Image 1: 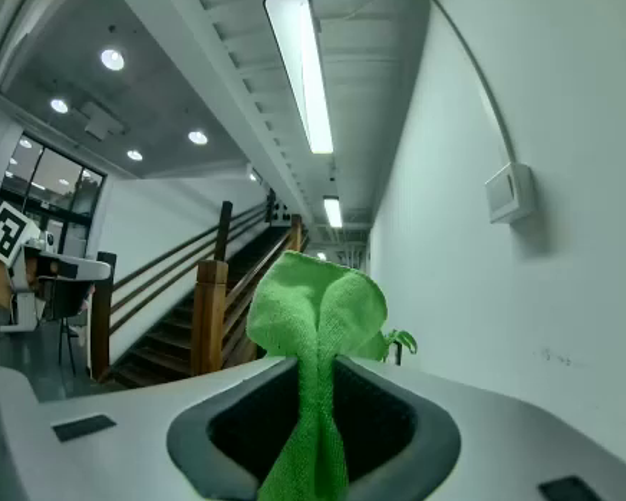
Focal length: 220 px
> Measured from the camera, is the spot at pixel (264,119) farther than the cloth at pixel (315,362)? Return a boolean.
true
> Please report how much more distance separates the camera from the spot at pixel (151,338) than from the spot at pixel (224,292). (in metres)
0.55 m
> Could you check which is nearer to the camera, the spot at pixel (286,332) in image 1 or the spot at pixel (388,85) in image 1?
the spot at pixel (286,332) in image 1
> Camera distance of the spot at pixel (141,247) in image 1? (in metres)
2.17 m
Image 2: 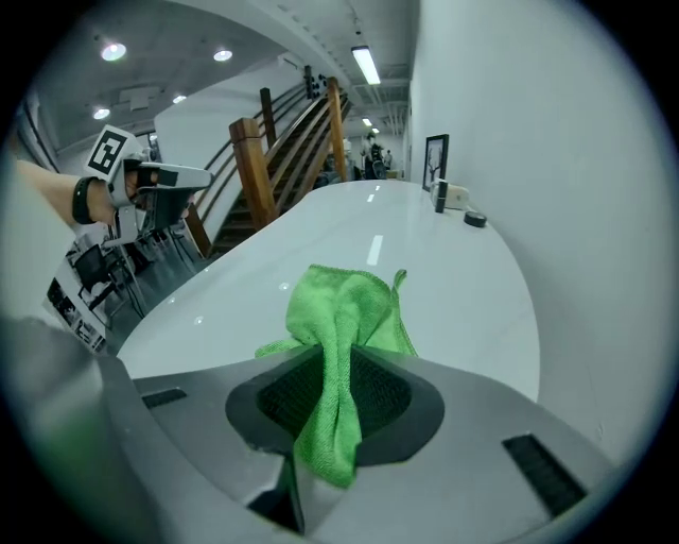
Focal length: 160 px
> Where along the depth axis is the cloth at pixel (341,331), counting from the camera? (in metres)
0.11 m
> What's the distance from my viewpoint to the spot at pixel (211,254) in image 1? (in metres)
3.58 m
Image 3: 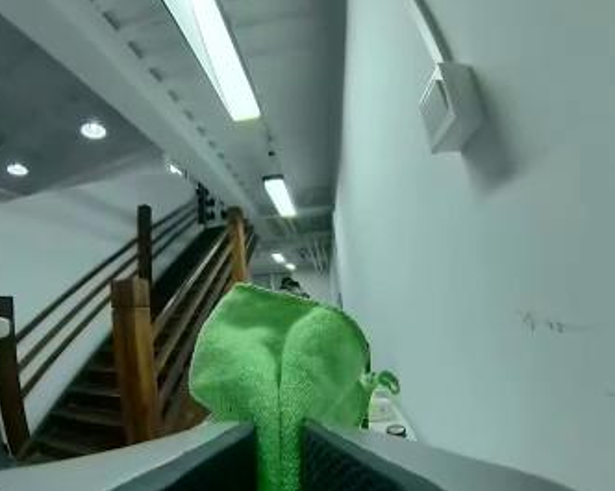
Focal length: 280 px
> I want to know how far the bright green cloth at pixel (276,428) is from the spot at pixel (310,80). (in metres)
2.18 m
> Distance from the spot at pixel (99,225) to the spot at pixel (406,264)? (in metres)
3.37 m
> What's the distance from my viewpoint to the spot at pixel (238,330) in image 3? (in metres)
0.13 m
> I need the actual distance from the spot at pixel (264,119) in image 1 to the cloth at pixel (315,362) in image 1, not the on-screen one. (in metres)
2.12 m
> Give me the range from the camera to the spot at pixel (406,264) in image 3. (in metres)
0.69 m
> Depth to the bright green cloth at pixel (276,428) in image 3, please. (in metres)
0.09 m
